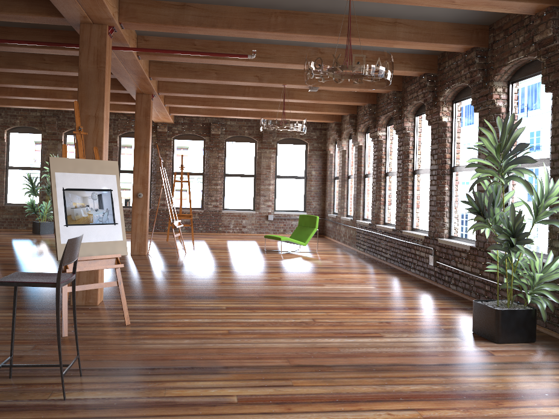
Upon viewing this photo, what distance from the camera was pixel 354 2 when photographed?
5697 mm

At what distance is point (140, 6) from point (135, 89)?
13.2 ft

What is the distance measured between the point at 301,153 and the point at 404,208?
673 cm

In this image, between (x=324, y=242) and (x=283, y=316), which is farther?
(x=324, y=242)

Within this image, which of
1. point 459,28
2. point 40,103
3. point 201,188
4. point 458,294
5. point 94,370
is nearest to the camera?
point 94,370

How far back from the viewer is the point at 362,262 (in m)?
10.1

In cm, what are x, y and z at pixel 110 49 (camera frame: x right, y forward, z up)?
(-192, 601, 183)

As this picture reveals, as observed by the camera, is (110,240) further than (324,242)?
No

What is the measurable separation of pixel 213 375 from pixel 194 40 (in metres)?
5.03

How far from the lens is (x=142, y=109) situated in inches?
399

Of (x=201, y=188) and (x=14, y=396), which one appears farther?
(x=201, y=188)

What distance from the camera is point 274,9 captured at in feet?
19.7

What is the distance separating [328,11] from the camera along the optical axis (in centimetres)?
603

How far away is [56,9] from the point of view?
18.7ft

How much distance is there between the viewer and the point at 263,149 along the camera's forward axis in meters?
15.3

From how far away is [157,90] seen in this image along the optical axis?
1007 centimetres

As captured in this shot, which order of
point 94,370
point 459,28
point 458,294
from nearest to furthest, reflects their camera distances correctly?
point 94,370 → point 459,28 → point 458,294

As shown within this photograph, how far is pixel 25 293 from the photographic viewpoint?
6.44 meters

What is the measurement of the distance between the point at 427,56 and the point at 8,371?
6.63 meters

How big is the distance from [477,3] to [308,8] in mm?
1882

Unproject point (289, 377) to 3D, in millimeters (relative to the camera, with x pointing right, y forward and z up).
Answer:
(73, 3836, -1187)

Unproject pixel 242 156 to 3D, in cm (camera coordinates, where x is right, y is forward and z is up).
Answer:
(-108, 1542, 154)

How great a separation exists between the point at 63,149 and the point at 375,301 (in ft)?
12.9
